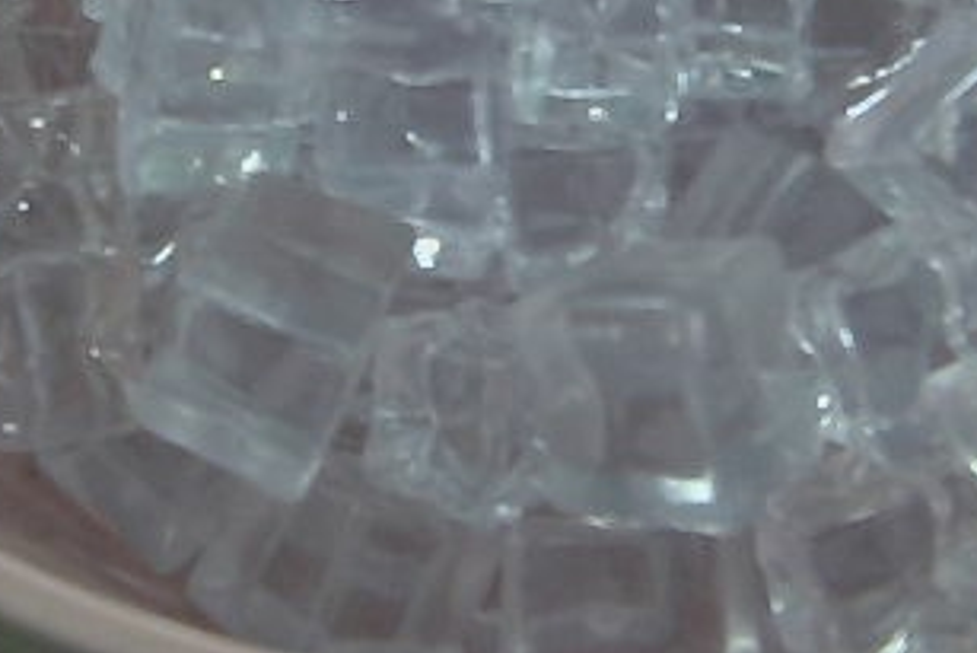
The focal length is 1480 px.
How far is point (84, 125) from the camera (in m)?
0.17
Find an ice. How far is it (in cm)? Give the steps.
Position in the image: (288, 281)
Edge pixels: (211, 460), (321, 195)
Apparent size = sqrt((321 - 211)^2 + (460 - 195)^2) = 287 px
Real size ≈ 3.0 cm
Depth = focal length * real size / apparent size = 1480 * 3.0 / 287 = 15.5 cm
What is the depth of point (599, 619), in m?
0.14
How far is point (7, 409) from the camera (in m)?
0.15
